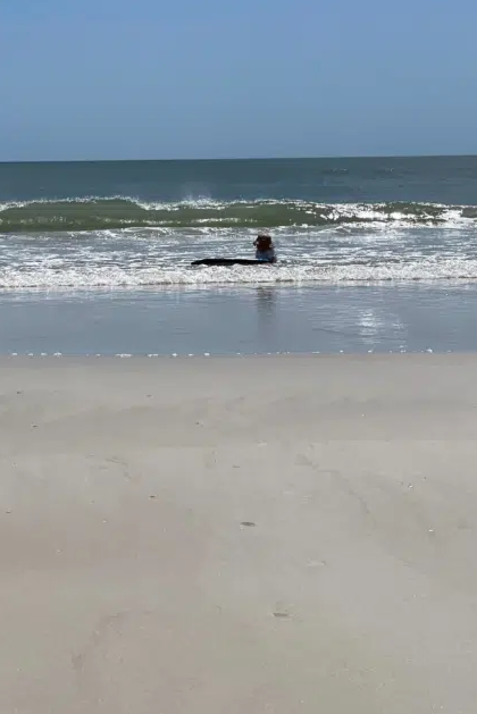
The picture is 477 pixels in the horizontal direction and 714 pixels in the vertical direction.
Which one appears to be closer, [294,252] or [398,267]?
[398,267]

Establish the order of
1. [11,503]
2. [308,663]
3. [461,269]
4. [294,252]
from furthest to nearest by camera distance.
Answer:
[294,252] → [461,269] → [11,503] → [308,663]

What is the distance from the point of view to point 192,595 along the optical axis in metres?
4.05

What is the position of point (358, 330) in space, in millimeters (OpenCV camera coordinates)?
(1323, -291, 11623)

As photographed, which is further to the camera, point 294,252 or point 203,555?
point 294,252

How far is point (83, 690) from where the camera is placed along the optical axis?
11.0 ft

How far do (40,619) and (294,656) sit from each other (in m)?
0.96

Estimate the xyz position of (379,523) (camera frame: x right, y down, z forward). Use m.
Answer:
(0.65, 0.77, 4.87)

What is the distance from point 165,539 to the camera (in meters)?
4.64

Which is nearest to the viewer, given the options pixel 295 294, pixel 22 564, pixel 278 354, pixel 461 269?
pixel 22 564

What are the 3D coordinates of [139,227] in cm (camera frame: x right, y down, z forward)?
(-272, -355, 2849)

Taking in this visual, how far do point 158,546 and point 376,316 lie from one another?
28.2ft

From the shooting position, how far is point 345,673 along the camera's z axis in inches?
137

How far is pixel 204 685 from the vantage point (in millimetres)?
3394

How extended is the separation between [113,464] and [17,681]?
2460 millimetres

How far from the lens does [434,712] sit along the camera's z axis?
325cm

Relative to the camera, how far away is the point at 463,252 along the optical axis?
21.9 meters

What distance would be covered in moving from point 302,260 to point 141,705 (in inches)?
692

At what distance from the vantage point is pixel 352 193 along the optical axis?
62.0 metres

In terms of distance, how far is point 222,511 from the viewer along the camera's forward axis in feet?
16.5

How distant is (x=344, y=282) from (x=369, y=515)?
11.9 metres

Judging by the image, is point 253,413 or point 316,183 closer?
point 253,413

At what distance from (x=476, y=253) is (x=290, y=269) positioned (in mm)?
5293
